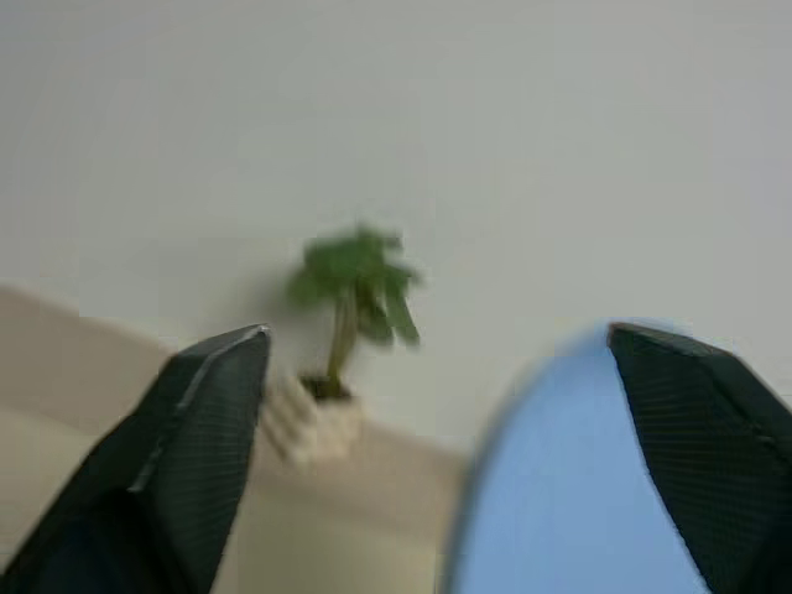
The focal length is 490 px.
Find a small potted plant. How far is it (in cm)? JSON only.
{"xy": [350, 272], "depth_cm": 52.2}
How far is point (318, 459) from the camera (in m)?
0.575
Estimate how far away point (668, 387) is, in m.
0.082
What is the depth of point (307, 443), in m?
0.550
